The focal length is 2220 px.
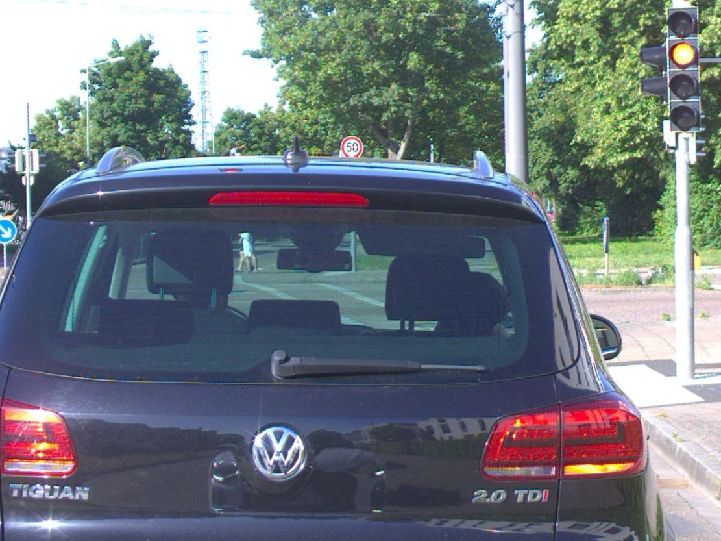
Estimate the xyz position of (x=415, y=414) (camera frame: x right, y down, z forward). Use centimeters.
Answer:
(12, 30, 471)

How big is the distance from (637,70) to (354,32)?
18678 mm

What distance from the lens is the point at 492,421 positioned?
15.5 feet

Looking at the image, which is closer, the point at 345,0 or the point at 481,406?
the point at 481,406

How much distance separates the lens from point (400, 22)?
6601 centimetres

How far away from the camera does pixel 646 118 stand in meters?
48.9

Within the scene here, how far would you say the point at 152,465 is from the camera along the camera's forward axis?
15.4 feet

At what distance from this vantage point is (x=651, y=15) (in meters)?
51.1

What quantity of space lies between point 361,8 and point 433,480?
62077mm

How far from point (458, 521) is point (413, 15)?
201 feet

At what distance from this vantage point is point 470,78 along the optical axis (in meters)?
68.9

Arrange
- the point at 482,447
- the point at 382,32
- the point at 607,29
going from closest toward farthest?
the point at 482,447 → the point at 607,29 → the point at 382,32

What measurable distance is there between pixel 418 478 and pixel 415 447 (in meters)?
0.08

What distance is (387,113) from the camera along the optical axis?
68403 millimetres

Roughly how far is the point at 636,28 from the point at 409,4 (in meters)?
21.3

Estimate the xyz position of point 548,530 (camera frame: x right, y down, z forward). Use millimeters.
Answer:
(397, 544, 4682)

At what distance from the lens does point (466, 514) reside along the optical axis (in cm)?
466

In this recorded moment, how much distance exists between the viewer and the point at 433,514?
15.3ft

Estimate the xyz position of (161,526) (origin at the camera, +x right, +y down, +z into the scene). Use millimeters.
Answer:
(-420, 536, 4716)

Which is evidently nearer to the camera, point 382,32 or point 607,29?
point 607,29

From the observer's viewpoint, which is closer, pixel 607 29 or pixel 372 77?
pixel 607 29

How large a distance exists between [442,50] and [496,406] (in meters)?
62.9

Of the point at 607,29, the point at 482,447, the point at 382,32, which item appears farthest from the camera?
the point at 382,32
